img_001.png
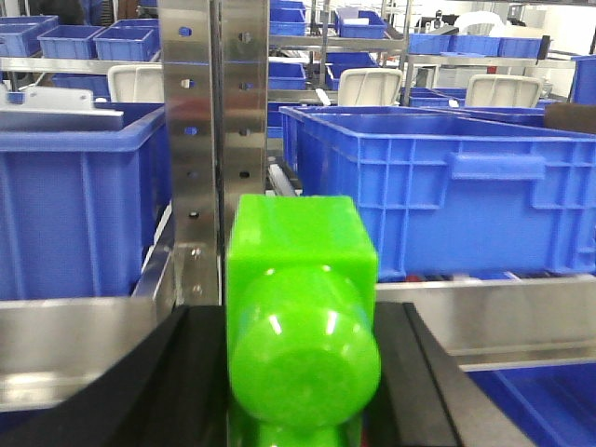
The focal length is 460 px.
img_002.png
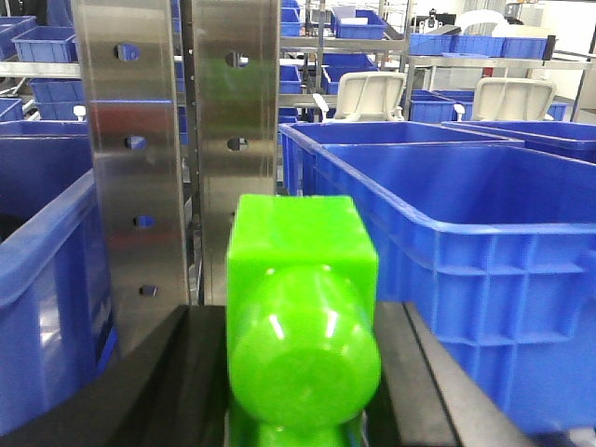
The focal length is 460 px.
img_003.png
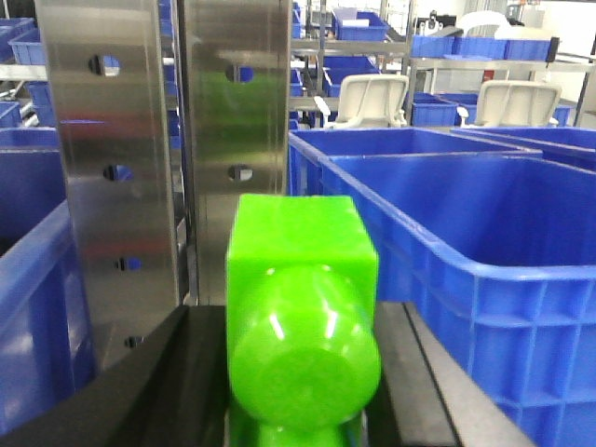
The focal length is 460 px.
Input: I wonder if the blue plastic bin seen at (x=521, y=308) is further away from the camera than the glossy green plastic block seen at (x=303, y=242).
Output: Yes
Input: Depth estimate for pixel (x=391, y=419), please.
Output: 75 mm
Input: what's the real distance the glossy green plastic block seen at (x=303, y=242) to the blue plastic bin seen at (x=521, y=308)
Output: 196 mm
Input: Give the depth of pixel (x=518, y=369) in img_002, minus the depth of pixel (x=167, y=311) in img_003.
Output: 44 mm
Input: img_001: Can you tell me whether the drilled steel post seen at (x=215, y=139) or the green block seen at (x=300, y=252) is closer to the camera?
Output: The green block
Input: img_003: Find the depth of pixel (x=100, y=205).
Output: 218 mm
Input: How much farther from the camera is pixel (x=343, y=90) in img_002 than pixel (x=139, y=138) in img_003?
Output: 2151 mm
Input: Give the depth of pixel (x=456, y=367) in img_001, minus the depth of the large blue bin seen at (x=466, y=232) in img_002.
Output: -175 mm
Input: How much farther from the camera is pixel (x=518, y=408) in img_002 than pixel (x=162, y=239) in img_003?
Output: 73 mm
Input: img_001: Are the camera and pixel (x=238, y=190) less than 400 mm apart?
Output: No
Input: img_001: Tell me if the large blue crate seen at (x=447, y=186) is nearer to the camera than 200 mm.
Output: No
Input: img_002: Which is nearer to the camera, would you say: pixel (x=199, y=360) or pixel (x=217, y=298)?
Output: Pixel (x=199, y=360)
